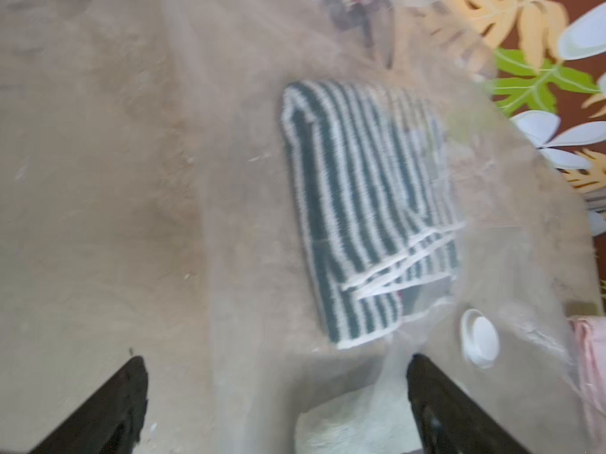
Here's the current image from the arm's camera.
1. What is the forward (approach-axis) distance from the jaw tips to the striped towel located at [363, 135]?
0.184 metres or so.
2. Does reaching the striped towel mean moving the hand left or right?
That's right.
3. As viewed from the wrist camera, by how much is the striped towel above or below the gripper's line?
Should be 0.023 metres up.
